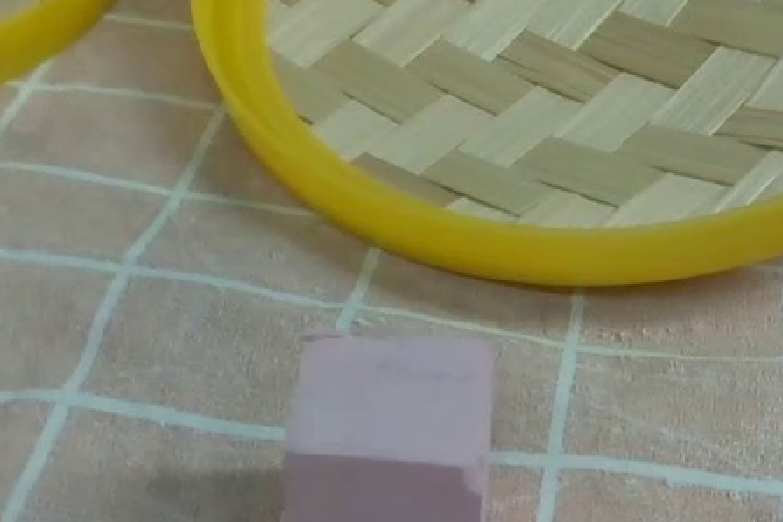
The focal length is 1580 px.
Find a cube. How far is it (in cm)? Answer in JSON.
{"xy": [391, 414], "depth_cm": 26.9}
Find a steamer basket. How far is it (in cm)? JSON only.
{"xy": [608, 49], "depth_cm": 40.9}
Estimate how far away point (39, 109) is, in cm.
39.3
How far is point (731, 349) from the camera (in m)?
0.345
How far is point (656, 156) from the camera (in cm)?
37.9
